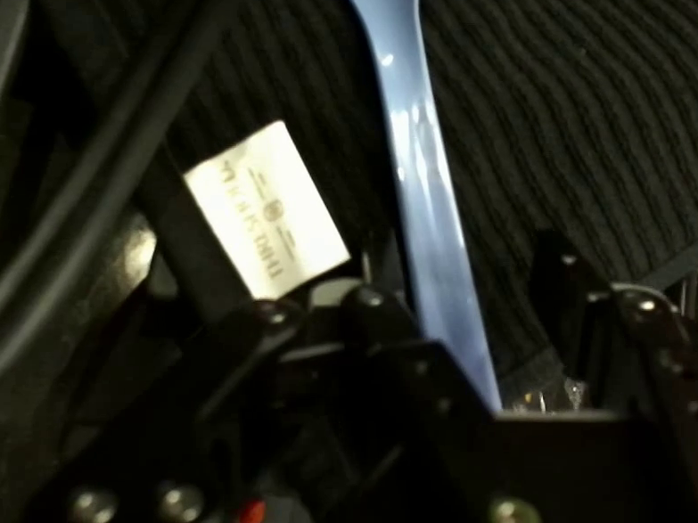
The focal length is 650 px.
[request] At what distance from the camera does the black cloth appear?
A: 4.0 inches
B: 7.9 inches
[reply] B
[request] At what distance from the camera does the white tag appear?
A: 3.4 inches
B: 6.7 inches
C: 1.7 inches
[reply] B
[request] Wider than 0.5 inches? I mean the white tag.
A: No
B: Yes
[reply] B
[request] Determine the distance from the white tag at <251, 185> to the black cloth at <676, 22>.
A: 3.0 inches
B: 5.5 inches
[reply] B
